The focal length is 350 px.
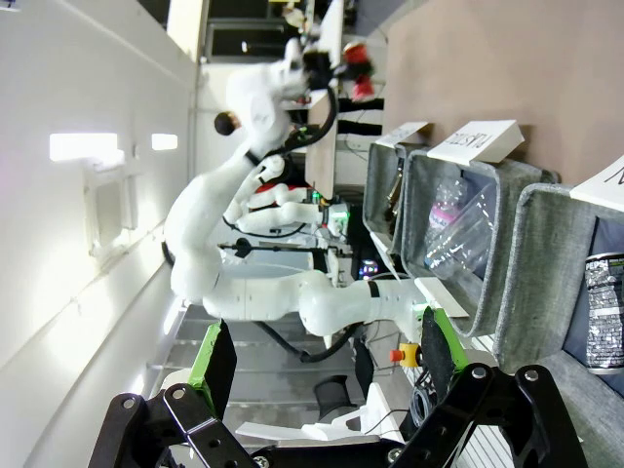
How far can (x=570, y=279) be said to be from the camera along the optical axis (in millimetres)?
319

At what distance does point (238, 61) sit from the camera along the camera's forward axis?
16.828ft

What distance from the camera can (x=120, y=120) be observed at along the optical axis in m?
2.80

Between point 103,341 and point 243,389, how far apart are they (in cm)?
183.8

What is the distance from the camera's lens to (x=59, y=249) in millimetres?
1940

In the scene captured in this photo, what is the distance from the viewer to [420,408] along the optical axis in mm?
928

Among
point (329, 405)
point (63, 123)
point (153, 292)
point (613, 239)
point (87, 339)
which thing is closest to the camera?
point (613, 239)

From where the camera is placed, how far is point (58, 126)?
1.86m

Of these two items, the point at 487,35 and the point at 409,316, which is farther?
the point at 409,316

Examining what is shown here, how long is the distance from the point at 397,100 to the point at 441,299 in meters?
0.61

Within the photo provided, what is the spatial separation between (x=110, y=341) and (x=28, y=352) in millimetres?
1136

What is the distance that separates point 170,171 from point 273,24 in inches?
118.91

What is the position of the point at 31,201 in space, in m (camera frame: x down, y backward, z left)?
(-0.229, -1.631, 1.655)

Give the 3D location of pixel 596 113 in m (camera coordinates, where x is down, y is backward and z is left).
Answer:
(-0.140, -0.284, -0.314)

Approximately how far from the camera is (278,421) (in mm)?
3469

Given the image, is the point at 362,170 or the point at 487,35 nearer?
the point at 487,35

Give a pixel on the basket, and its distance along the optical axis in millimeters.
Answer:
(542, 278), 339 millimeters

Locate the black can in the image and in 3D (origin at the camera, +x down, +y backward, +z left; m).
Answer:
(604, 311), at (0.065, -0.242, -0.268)

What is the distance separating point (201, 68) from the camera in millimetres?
5037
